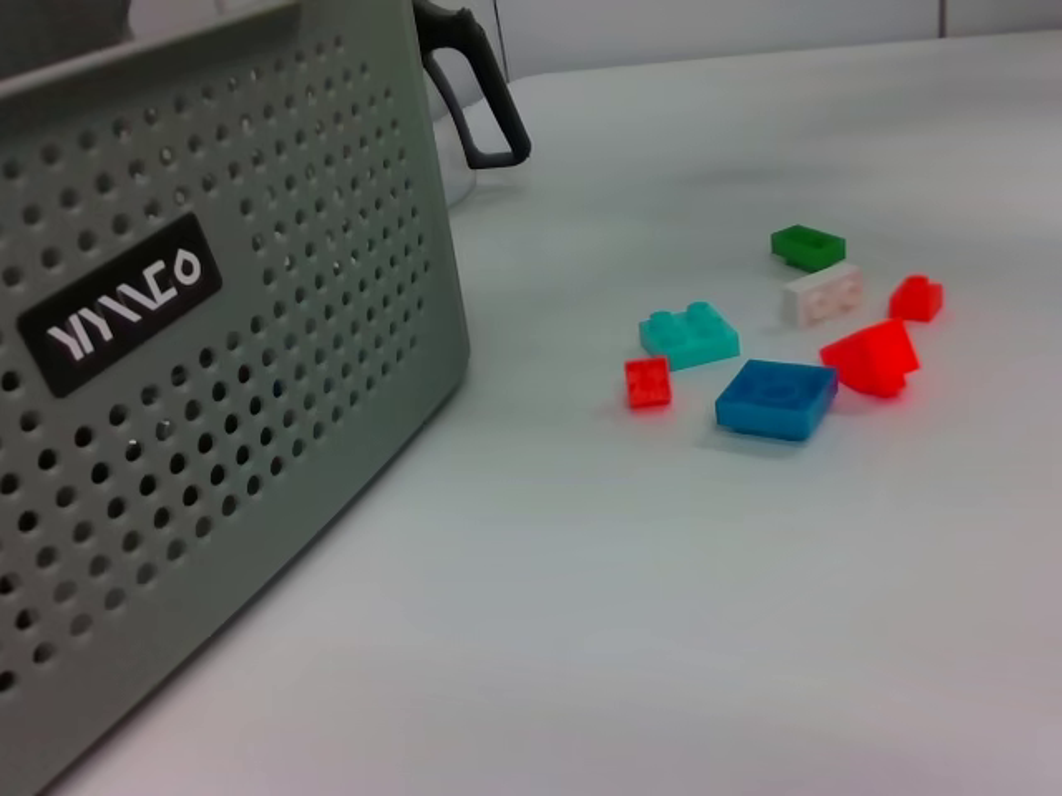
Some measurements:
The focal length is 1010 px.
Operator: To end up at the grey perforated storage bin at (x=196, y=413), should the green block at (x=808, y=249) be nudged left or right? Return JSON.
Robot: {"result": "left"}
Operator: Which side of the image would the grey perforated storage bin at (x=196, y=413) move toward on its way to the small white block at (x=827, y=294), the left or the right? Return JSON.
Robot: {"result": "right"}
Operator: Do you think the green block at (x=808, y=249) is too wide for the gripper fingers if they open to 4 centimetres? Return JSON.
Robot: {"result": false}
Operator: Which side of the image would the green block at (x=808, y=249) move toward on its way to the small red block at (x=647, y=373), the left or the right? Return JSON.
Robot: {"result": "left"}
